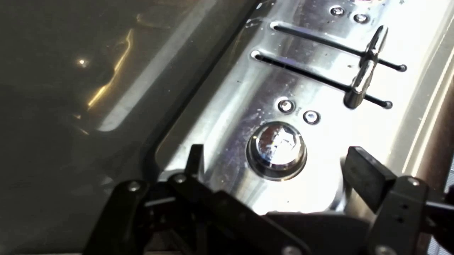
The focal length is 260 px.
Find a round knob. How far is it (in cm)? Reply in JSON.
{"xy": [276, 147], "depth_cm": 17.2}
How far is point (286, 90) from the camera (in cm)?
19.7
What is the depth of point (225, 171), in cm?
17.7
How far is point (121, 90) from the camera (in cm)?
17.6
